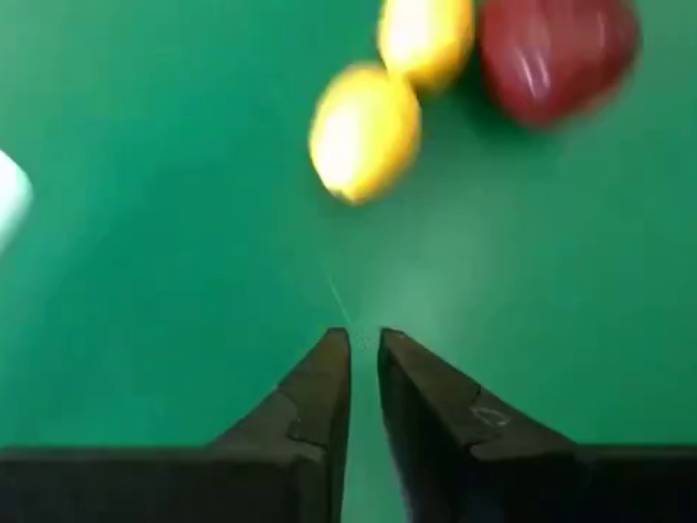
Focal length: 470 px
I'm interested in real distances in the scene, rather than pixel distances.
Measure how far pixel (86, 311) and pixel (161, 266) are from each other. Answer in a sentence. Answer: From pixel (86, 311) to pixel (161, 266) it is 4.7 centimeters.
Please report the distance between the lens and pixel (86, 311). Answer in a sentence. Answer: Along the camera's viewing axis, pixel (86, 311) is 24.8 centimeters out.
Camera distance of pixel (161, 266)? Answer in a sentence. Answer: In camera coordinates, pixel (161, 266) has a depth of 25.5 centimeters.
